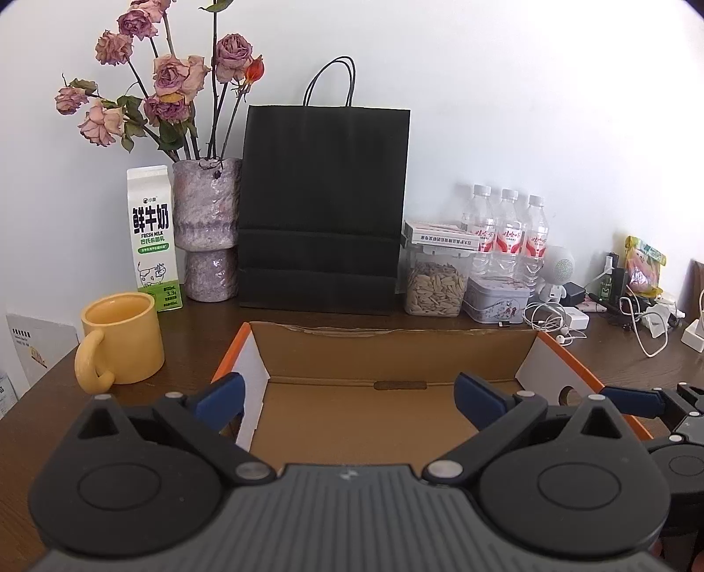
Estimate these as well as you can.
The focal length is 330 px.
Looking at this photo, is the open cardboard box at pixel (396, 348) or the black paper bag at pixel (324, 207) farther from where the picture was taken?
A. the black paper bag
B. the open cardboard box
A
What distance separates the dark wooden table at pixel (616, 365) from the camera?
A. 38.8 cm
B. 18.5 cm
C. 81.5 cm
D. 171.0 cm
A
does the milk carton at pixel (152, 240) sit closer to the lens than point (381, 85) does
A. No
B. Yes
B
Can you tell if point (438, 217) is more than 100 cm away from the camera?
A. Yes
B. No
B
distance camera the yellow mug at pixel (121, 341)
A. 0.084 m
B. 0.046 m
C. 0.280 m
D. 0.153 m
C
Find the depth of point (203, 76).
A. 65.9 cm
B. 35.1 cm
B
